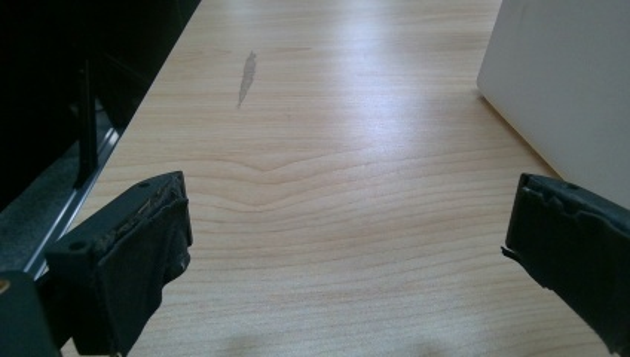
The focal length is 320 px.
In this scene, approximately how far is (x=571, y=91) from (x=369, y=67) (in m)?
0.15

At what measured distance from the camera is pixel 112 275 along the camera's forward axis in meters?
0.06

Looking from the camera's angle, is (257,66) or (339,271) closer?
(339,271)

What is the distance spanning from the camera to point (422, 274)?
0.13 metres

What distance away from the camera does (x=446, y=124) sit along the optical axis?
211mm

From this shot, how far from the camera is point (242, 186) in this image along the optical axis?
16.9 cm

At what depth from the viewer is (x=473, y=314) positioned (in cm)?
12.1

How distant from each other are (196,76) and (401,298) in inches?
8.83

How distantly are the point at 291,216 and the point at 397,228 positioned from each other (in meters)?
0.05

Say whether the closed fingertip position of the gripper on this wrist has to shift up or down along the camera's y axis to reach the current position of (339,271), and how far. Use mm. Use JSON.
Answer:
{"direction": "down", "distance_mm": 31}

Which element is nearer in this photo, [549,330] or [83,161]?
[549,330]

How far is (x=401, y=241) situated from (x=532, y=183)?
0.07 meters

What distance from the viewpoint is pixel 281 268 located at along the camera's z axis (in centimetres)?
13.5

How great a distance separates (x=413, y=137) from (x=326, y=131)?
5.5 centimetres

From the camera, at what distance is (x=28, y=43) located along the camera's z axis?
3.058 ft

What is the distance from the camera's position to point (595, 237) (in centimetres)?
6.7

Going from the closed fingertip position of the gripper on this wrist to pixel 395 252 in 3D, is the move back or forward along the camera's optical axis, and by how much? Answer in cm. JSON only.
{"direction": "forward", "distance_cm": 2.7}

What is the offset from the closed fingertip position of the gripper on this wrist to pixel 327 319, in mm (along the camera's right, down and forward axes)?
(-5, 45, 6)

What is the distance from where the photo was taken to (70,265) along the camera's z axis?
0.180ft

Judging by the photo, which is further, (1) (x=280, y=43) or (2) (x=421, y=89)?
(1) (x=280, y=43)

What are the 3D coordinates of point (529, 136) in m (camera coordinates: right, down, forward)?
(0.127, -0.025, 0.189)

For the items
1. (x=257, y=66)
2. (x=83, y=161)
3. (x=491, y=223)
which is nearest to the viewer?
(x=491, y=223)

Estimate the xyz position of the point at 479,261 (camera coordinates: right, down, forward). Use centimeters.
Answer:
(7.0, 3.5, 13.7)

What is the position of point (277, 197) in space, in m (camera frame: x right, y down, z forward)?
(-0.019, 0.009, 0.164)

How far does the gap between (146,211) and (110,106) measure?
54.83 inches

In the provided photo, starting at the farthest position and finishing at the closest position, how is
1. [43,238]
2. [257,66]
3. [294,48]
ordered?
[43,238], [294,48], [257,66]

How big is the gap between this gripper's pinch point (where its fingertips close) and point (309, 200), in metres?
0.05
